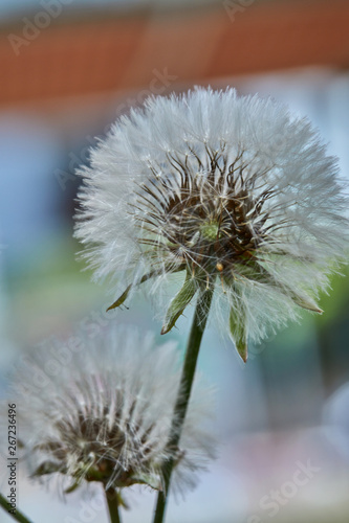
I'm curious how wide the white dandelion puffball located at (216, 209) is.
4.1 centimeters

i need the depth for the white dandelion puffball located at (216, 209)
14.0 centimeters

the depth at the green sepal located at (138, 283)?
14.1 centimeters

